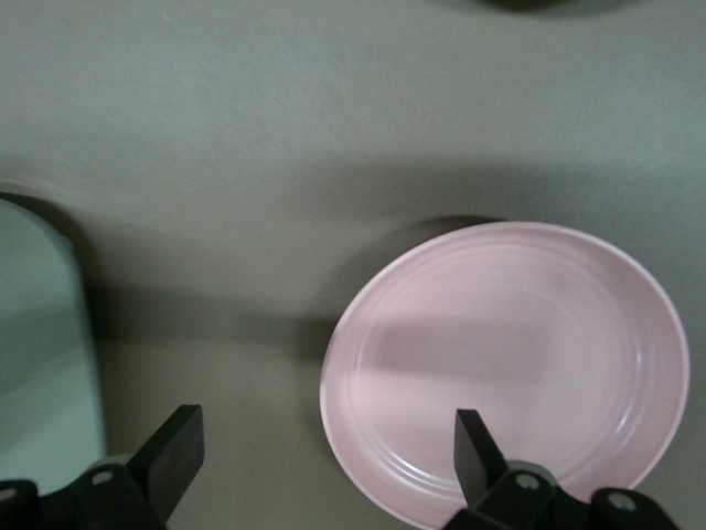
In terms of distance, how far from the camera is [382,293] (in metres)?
0.238

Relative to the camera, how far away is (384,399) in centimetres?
26.1

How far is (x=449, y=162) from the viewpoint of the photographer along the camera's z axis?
225 mm

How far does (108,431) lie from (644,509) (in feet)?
0.970

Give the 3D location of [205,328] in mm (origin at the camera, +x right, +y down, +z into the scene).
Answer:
(-90, 35, 255)

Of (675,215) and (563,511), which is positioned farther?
(675,215)

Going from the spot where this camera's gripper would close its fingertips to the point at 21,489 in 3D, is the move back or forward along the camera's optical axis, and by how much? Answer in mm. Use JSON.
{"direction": "back", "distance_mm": 66}

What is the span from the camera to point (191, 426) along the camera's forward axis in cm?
14.0

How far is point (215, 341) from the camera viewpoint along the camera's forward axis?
25.8 centimetres

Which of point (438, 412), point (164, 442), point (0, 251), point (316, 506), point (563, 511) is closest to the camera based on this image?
point (563, 511)

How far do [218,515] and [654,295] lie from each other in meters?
0.305

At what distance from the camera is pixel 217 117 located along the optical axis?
22.1 centimetres

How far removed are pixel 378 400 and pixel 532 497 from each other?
167 millimetres

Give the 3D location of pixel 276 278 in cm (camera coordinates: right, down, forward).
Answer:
(-4.6, 0.5, 24.6)

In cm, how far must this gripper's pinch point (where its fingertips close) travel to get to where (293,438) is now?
12.5

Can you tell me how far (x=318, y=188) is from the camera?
230 mm

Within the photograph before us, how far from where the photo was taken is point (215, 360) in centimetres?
26.1

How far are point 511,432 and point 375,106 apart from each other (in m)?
0.210

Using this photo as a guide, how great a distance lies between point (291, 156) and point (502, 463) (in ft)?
0.570

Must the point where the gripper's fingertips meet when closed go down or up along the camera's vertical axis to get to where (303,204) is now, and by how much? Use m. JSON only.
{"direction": "up", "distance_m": 0.098}

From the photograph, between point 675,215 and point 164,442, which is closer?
point 164,442

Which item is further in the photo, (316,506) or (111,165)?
(316,506)

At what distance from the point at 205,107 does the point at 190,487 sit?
0.804 feet

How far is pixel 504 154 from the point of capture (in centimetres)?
22.3

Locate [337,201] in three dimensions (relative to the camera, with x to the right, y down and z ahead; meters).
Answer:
(-0.011, -0.037, 0.232)

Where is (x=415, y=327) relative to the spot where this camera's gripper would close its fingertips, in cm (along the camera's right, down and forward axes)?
(4.4, -2.9, 8.4)

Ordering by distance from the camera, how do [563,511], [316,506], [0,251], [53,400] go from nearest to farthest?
[563,511] → [0,251] → [53,400] → [316,506]
